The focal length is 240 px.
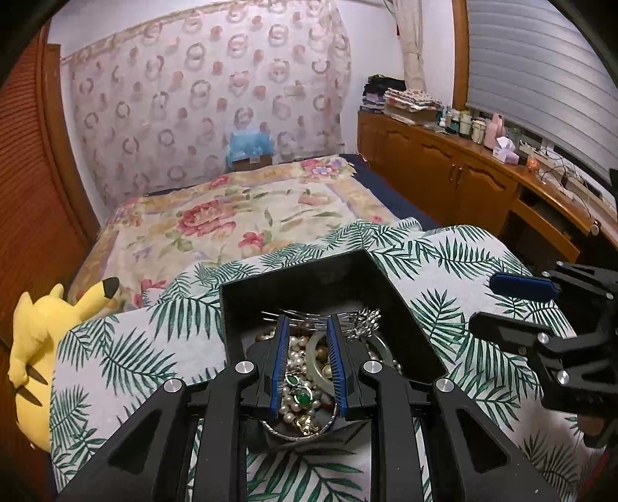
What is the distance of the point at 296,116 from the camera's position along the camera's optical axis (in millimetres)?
1663

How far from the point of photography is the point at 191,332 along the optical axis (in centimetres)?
21.0

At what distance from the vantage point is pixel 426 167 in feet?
4.32

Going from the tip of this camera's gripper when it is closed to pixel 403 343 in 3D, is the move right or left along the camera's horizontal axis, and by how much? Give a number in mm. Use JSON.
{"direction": "right", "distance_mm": 73}

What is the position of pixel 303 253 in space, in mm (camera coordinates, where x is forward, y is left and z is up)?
(675, 16, 26)

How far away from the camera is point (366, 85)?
1602 millimetres

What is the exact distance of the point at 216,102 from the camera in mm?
1397

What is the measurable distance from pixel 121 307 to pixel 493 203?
1615 millimetres

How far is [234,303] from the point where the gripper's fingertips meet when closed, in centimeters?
8.3

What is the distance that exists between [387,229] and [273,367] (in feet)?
1.63

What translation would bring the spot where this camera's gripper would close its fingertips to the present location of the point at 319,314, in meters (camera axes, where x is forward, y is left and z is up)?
(0.080, -0.009, -0.012)

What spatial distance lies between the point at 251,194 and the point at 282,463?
1053 millimetres

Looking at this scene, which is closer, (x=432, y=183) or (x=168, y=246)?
(x=168, y=246)

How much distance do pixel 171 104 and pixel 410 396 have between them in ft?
6.58

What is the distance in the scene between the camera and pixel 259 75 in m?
1.36

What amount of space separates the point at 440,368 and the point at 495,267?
0.742 ft

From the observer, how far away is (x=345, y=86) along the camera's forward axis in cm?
158.3

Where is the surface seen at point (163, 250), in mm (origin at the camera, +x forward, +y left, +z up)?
(767, 540, 47)

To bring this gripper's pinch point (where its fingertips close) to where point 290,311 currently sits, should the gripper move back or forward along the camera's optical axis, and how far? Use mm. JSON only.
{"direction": "forward", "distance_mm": 80}

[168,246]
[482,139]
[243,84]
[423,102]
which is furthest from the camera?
[243,84]

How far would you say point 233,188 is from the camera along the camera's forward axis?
108.8 centimetres

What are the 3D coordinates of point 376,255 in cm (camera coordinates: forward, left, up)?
(28.1, -8.1, 1.0)

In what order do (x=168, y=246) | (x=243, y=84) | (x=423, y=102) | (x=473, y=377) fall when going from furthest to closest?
(x=243, y=84) → (x=423, y=102) → (x=168, y=246) → (x=473, y=377)

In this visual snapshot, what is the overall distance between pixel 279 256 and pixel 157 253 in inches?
18.92

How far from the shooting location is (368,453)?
0.427 feet

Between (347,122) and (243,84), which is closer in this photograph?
(243,84)

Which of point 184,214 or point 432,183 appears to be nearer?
point 184,214
